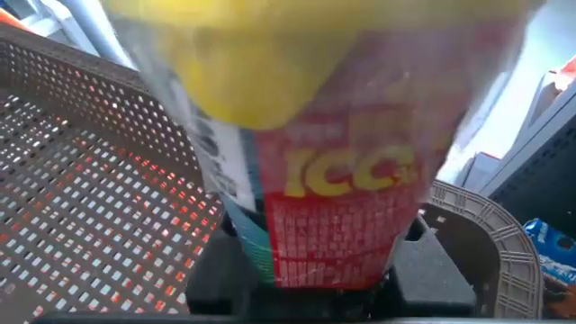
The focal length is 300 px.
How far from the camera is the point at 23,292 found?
0.205 meters

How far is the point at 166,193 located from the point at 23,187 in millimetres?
132

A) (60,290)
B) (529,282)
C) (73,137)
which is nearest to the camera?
(529,282)

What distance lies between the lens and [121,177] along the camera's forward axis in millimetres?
255

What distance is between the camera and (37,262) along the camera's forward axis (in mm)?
219

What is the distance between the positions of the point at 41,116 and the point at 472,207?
389 mm

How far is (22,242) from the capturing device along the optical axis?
0.228 metres

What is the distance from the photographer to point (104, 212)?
0.237 metres

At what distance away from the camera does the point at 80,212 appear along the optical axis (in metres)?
0.239

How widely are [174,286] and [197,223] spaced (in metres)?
0.047

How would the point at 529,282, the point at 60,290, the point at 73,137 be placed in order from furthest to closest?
1. the point at 73,137
2. the point at 60,290
3. the point at 529,282

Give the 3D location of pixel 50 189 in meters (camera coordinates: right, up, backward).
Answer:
(-0.206, -0.021, -0.254)

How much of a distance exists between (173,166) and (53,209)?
0.103 metres

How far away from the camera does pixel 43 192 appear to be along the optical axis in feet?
0.828

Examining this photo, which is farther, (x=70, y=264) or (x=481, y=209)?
(x=70, y=264)

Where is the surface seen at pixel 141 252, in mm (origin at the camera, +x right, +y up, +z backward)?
(-108, -64, -217)

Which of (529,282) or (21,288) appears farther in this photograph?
(21,288)

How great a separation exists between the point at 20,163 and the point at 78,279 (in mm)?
145

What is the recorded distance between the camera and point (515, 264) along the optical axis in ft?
0.444

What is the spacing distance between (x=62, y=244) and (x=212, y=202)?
11.8 cm

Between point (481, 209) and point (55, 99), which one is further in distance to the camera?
point (55, 99)

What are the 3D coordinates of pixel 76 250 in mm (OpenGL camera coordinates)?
(-161, -65, -221)

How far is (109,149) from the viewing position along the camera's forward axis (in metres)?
0.274
